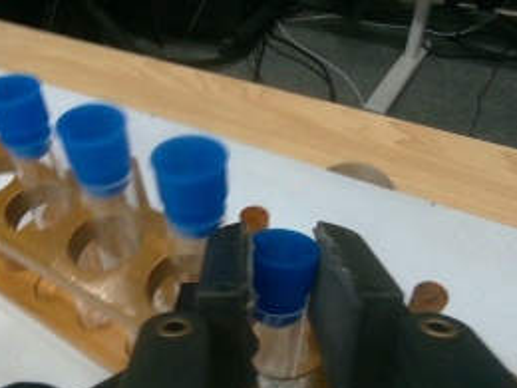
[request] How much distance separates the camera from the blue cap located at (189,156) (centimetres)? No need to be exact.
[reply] About 8 cm.
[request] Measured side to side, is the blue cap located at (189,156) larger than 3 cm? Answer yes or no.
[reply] No.
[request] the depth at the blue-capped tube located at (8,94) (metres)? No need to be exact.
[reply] About 0.11 m.
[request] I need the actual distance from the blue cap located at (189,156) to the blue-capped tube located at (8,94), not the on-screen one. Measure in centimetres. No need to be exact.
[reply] About 7 cm.
